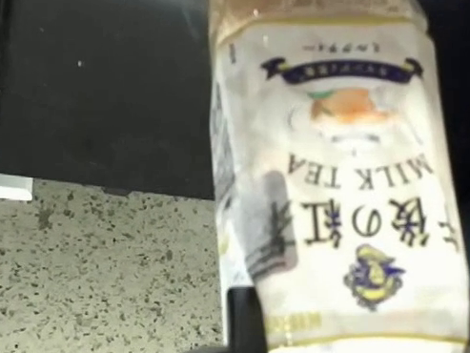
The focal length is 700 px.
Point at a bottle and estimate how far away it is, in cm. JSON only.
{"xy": [334, 192], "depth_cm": 15.2}
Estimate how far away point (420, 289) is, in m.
0.148
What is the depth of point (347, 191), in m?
0.152
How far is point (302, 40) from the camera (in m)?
0.163
